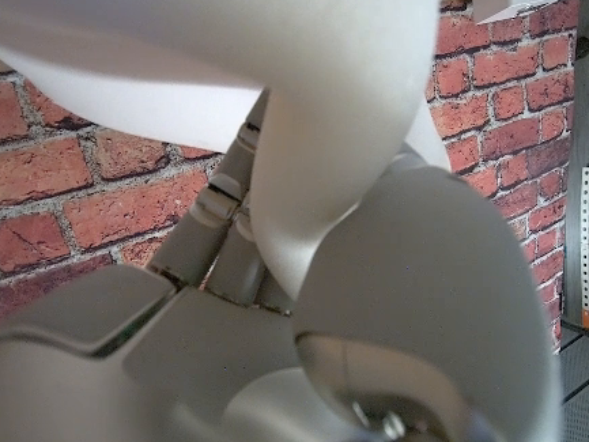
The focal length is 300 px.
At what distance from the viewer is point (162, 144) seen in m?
0.42

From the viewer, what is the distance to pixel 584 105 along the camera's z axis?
4.817 feet

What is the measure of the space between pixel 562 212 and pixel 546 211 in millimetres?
69

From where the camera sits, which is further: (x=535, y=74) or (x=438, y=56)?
(x=535, y=74)

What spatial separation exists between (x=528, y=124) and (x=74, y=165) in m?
0.85

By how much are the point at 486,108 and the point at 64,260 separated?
2.509 ft

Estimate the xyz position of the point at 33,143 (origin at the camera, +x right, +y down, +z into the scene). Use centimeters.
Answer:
(-30.9, -8.4, 36.8)

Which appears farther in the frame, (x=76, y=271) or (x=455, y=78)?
(x=455, y=78)

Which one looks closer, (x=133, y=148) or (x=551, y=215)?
(x=133, y=148)

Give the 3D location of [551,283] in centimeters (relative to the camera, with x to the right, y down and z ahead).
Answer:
(69.1, 15.7, 79.6)

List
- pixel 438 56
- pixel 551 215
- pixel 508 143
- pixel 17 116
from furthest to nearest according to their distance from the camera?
pixel 551 215 → pixel 508 143 → pixel 438 56 → pixel 17 116

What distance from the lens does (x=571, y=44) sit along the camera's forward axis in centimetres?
69.0

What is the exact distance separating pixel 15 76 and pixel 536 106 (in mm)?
909

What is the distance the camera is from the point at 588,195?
156.5 cm

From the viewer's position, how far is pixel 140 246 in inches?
16.43

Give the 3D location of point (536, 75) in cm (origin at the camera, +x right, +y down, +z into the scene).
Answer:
(52.1, -28.8, 66.0)

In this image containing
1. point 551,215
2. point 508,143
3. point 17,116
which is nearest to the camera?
point 17,116

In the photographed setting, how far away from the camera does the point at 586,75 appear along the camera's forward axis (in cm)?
142.6

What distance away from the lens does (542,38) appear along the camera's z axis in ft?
2.15

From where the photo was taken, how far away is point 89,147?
0.39m

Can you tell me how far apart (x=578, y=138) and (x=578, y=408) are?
121.9 centimetres

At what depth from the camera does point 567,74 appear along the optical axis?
69.7 centimetres

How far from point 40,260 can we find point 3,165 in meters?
0.11
